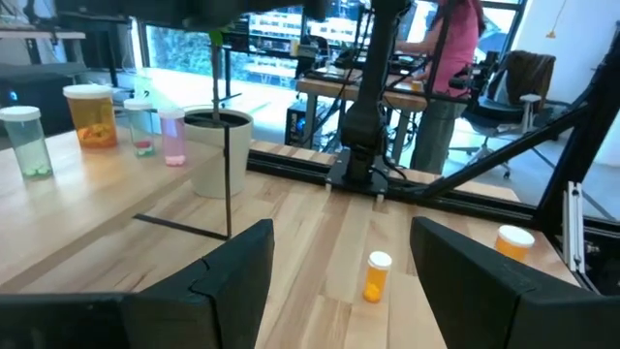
(1) What's the camera depth reading for the shelf at (58, 203)? No need to be exact.
Solution: 26 cm
(2) Please tell me the depth of the surface at (410, 313) as seen from the camera. No need to be exact.
Solution: 38 cm
(3) Is the surface at (400, 206) nearer than 100 cm to the camera or not?
Solution: yes
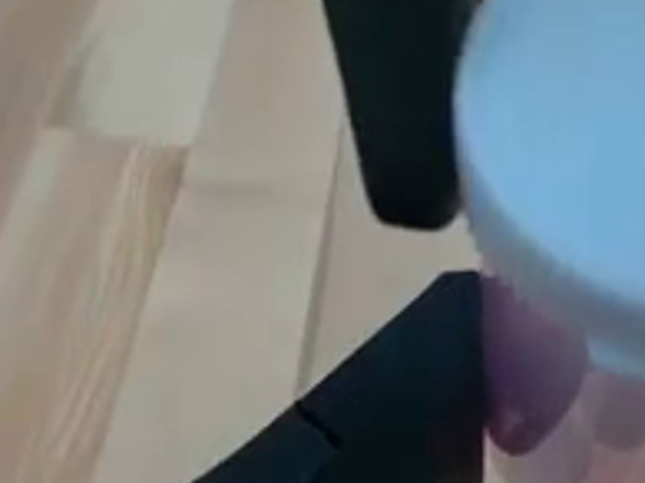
(4) What's the camera depth reading for the pink bottle at (590, 428)? No need to be exact.
Solution: 8 cm
(5) Please tell me the depth of the surface at (474, 312) as seen from the camera. No need to be exact.
Solution: 9 cm
(6) Is the surface at (94, 44) nearer than 90 cm to the camera or not?
Solution: yes
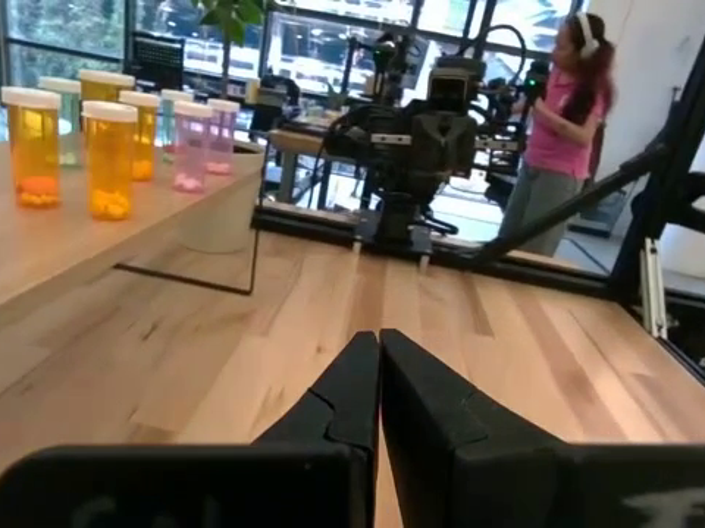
(7) What's the camera depth reading for the surface at (644, 72)? No need to be exact.
Solution: 368 cm
(8) Please tell me the depth of the surface at (129, 338) as seen from the camera. No need to be exact.
Solution: 42 cm
(9) Is the surface at (9, 316) nearer than 40 cm to the camera or not?
Solution: yes
